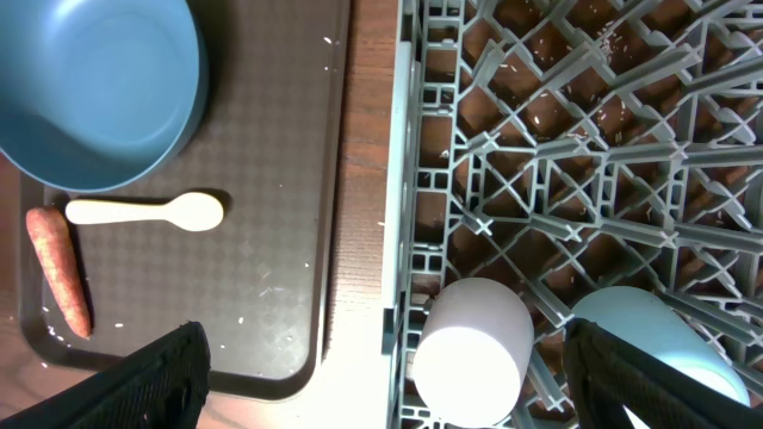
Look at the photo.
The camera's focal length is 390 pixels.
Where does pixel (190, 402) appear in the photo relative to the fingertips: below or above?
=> below
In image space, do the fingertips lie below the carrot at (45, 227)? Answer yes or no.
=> yes
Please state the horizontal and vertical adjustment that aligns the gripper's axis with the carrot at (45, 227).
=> 11.7 inches to the left, 3.3 inches down
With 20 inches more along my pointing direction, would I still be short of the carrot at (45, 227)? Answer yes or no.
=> no
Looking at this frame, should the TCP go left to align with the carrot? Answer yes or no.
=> yes
